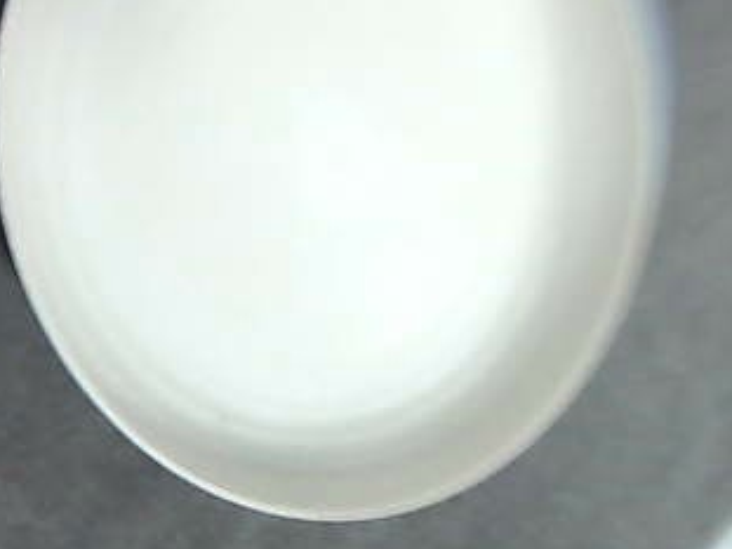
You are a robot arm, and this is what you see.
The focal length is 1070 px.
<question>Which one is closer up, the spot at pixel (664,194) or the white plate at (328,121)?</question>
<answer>The white plate at (328,121).</answer>
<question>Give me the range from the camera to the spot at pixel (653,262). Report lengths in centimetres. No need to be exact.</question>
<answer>Approx. 39 centimetres.</answer>
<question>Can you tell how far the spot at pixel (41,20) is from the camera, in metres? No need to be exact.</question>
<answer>Approx. 0.26 metres.</answer>
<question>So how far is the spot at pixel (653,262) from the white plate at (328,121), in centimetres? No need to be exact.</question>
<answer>Approx. 14 centimetres.</answer>
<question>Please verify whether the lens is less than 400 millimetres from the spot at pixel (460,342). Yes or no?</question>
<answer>Yes.</answer>
